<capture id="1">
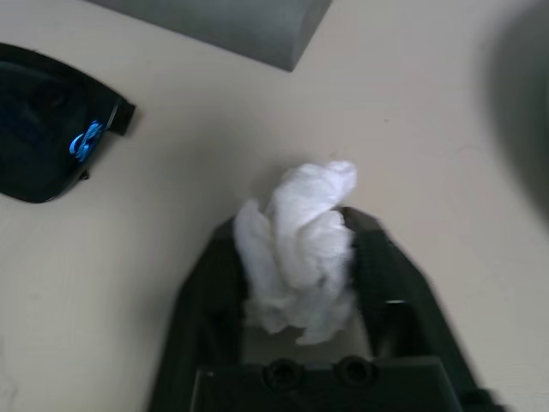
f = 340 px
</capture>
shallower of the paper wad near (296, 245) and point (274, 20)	the paper wad near (296, 245)
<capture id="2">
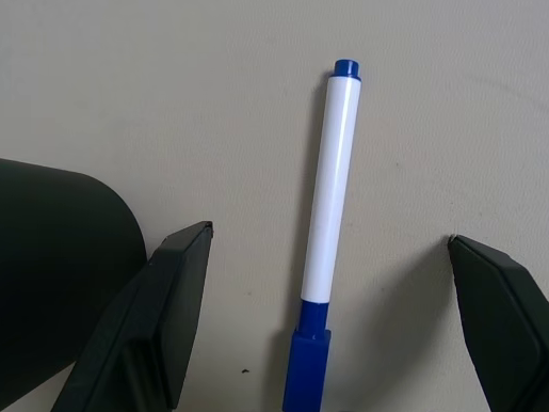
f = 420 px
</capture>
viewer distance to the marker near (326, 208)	4.9 inches
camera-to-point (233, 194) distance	5.3 inches
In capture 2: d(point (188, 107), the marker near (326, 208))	2.2 inches
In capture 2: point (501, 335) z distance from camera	3.4 inches
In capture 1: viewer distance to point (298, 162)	5.3 inches
